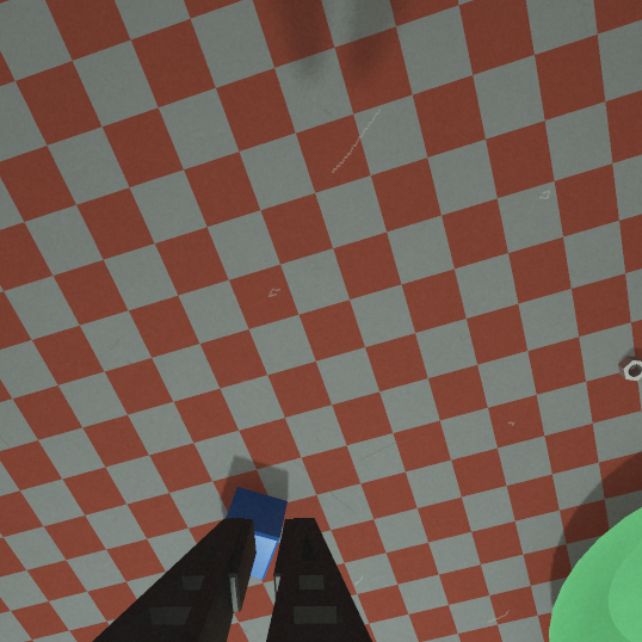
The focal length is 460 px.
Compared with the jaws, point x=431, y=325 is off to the right.
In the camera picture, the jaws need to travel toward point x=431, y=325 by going up.
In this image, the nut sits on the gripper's right.
